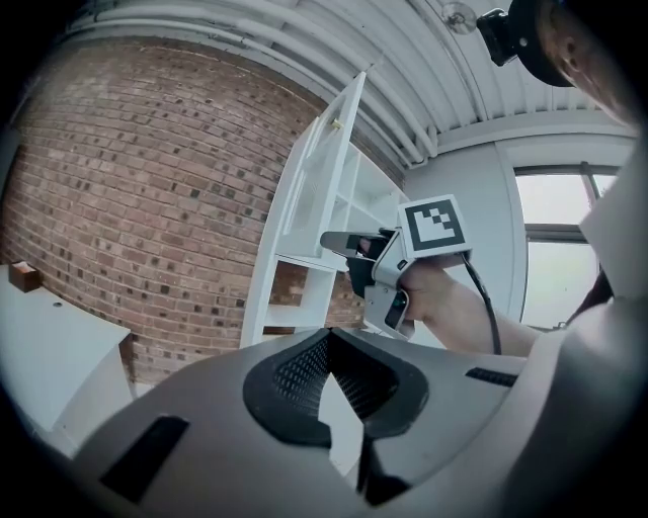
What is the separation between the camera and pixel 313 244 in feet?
0.874

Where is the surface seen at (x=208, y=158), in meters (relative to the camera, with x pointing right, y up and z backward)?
(-0.575, 0.484, -0.561)

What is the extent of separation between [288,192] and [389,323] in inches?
20.63

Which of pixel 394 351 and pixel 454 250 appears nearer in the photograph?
pixel 394 351

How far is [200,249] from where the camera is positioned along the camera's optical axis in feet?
1.946

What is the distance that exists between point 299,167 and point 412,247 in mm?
543

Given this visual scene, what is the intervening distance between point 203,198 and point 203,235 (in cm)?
17.3

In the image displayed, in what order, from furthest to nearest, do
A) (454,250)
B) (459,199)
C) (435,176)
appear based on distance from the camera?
(435,176) > (459,199) > (454,250)

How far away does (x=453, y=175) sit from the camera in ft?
3.765

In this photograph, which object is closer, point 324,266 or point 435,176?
point 324,266

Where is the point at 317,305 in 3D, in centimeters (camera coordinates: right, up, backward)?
(-3.7, -22.7, -69.5)

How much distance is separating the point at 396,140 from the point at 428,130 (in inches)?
15.92

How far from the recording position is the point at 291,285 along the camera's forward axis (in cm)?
86.4

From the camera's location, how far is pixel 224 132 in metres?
0.579

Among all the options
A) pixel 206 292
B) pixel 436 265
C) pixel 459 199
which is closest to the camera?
pixel 436 265

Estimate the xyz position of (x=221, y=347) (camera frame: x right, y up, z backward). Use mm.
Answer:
(-551, -483, -646)

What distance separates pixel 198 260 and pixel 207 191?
32.8cm

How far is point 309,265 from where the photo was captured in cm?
60.0

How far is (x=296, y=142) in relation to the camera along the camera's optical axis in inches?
29.23

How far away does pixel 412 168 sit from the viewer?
55.42 inches

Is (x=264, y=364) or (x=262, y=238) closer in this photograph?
(x=264, y=364)

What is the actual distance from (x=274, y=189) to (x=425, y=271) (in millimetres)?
833

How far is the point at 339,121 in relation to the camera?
0.309m
